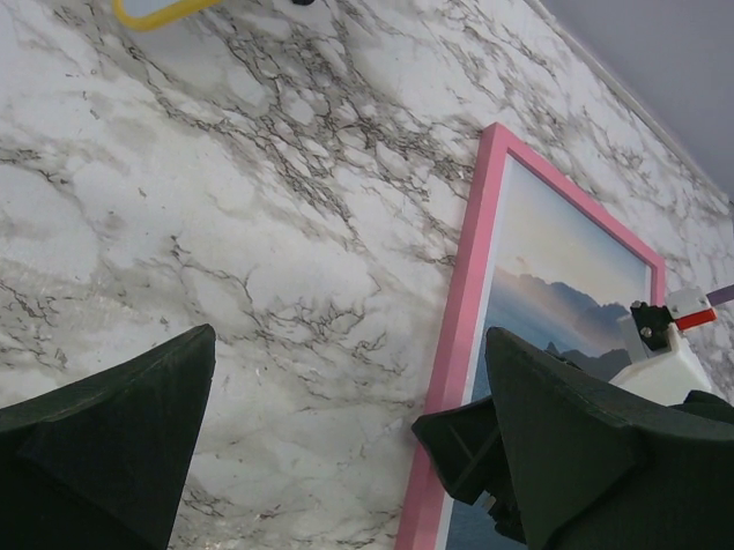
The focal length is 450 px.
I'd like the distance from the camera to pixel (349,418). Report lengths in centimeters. approx. 32.8 cm
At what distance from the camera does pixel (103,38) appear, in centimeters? approx. 28.9 cm
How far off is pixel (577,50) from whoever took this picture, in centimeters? approx. 63.3 cm
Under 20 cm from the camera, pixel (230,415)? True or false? false
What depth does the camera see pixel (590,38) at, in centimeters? approx. 64.6 cm
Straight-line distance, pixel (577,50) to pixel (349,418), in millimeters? approx. 604 mm
